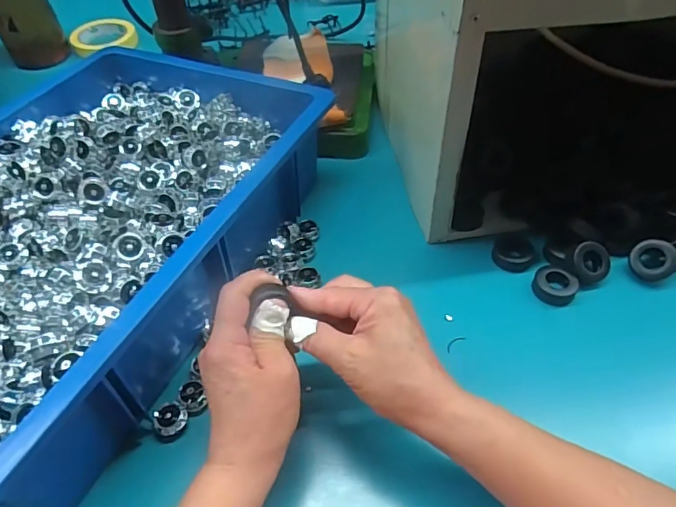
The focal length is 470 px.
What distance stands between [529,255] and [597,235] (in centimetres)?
6.5

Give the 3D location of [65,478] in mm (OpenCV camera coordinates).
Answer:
(-190, 157, 327)

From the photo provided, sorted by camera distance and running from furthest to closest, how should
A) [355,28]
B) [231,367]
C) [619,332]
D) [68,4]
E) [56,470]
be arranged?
[68,4]
[355,28]
[619,332]
[56,470]
[231,367]

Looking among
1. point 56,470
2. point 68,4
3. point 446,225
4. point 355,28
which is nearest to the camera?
point 56,470

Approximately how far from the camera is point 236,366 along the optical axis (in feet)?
0.957

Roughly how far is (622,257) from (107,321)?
0.457m

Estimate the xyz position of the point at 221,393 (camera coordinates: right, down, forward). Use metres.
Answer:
(-0.072, 0.087, 0.292)

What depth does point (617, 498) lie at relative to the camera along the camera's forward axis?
0.834 ft

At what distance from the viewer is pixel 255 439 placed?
0.282 metres

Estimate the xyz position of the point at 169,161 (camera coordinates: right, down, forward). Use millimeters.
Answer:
(-171, -93, 476)

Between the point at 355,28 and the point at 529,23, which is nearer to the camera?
the point at 529,23

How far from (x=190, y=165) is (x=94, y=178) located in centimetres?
9.0

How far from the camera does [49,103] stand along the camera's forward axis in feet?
1.769

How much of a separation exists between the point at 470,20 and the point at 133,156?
0.342 metres

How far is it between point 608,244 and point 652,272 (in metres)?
0.045

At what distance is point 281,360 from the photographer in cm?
30.2

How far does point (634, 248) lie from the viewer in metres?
0.462

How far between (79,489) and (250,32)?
74.4cm

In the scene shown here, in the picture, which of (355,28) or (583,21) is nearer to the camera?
(583,21)

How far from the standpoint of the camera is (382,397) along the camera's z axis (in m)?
0.287

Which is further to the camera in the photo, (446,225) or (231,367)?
(446,225)

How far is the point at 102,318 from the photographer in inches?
12.13

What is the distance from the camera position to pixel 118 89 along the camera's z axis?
594 mm
